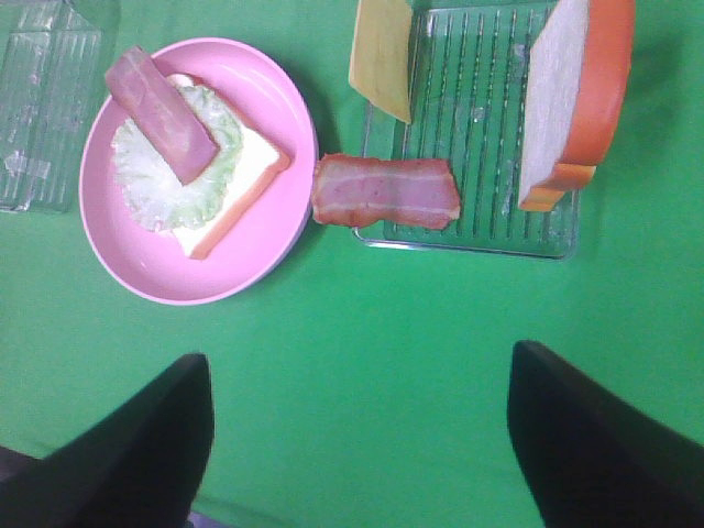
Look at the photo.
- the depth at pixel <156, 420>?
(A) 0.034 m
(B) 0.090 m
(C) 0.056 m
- B
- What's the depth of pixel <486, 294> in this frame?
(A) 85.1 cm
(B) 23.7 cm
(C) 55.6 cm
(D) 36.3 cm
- D
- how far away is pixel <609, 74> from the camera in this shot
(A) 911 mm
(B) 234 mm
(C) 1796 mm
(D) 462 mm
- B
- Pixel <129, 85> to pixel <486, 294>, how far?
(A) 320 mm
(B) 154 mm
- A
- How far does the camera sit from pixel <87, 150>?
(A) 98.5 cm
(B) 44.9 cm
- B
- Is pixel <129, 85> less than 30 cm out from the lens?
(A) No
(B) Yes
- A
